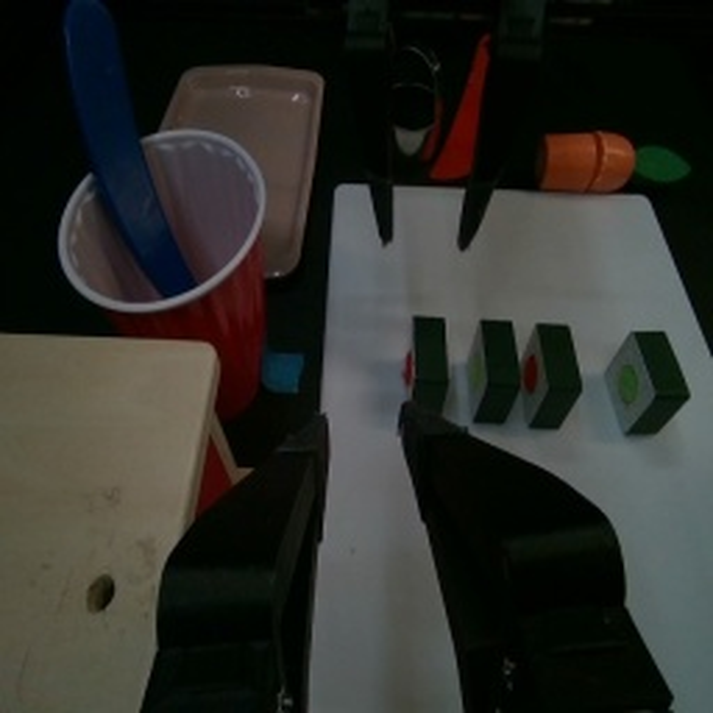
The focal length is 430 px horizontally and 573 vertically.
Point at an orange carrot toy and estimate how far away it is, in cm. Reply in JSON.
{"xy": [589, 160], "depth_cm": 32.1}
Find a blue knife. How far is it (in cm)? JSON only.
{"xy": [107, 143], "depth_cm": 19.9}
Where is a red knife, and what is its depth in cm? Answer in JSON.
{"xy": [469, 98], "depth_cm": 39.3}
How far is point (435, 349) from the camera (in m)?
0.239
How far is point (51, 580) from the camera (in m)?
0.129
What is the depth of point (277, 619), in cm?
7.1
